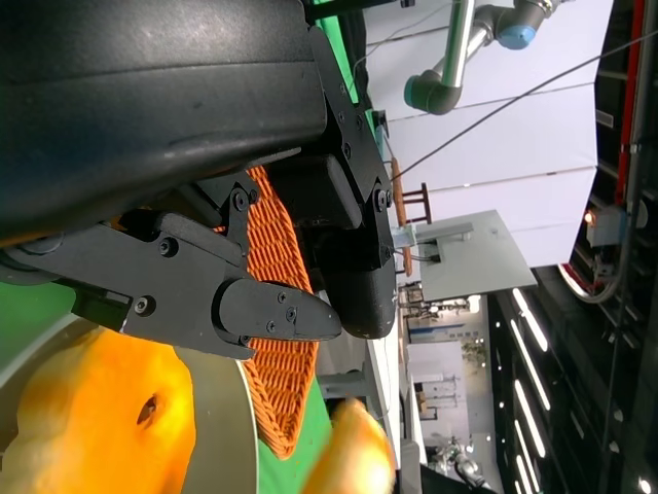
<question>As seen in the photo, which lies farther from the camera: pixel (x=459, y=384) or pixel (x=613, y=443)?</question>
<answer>Pixel (x=459, y=384)</answer>
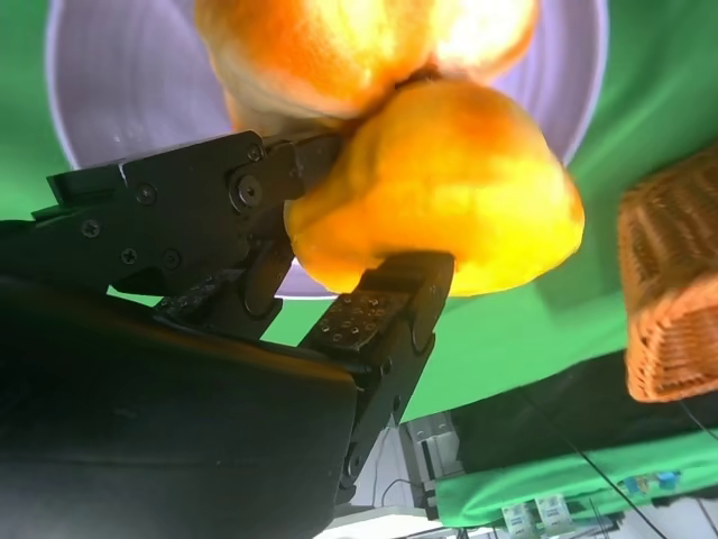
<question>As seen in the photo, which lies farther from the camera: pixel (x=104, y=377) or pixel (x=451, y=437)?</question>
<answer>Pixel (x=451, y=437)</answer>
